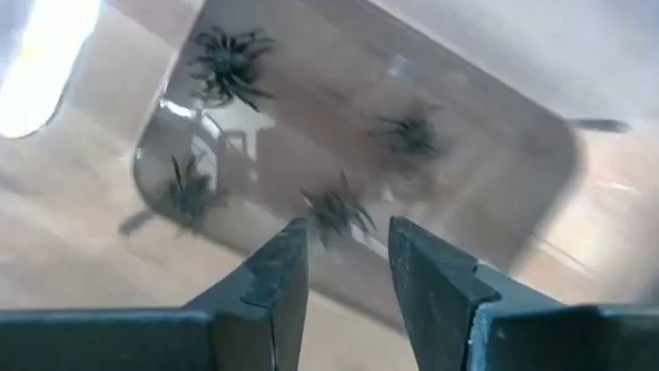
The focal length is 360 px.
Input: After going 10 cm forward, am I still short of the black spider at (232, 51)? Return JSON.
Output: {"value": false}
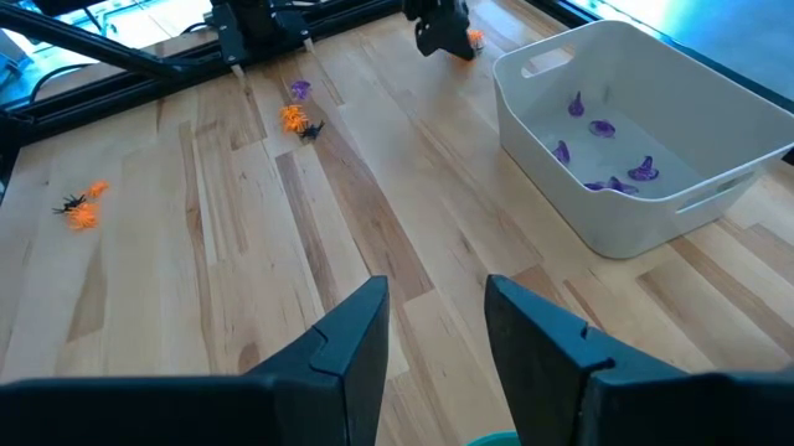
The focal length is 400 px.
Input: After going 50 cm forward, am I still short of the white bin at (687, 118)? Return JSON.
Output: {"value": false}
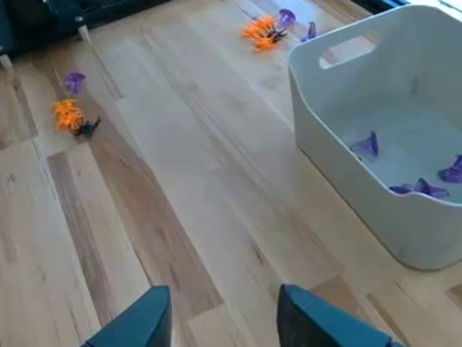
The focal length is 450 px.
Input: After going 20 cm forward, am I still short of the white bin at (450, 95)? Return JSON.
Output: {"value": true}
